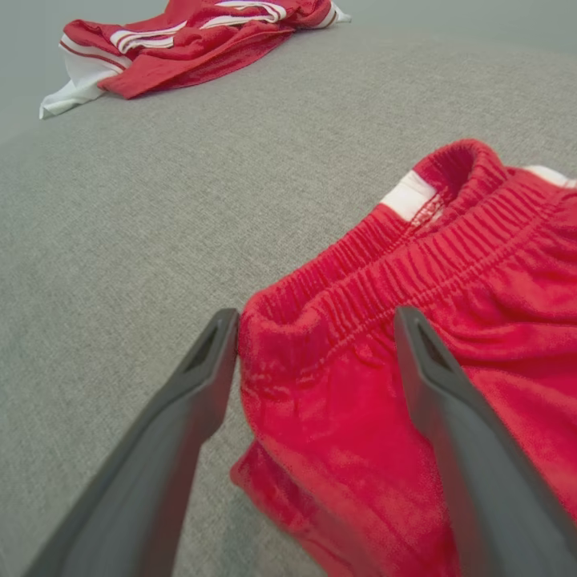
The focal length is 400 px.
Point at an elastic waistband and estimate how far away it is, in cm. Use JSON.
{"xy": [396, 259], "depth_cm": 11.6}
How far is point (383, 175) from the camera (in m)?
0.211
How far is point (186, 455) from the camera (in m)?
0.071
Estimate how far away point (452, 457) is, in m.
0.069
